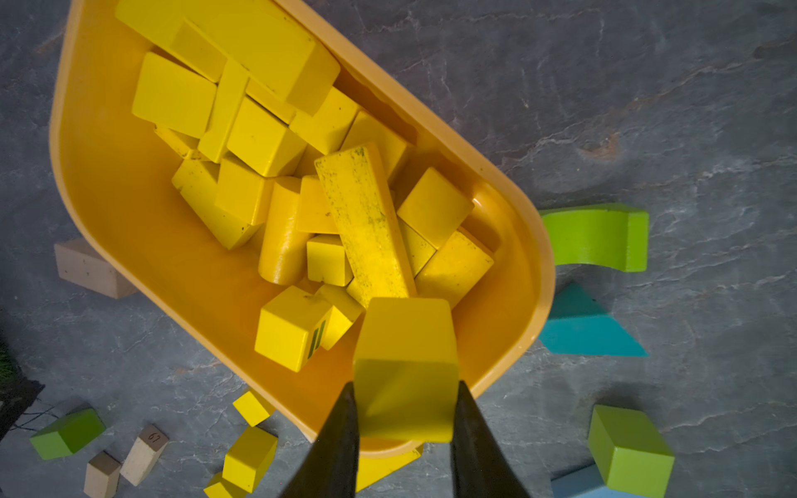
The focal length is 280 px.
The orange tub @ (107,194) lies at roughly sixteen centimetres from the camera.
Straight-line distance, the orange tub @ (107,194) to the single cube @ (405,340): nineteen centimetres.
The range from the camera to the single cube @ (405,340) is nine centimetres.
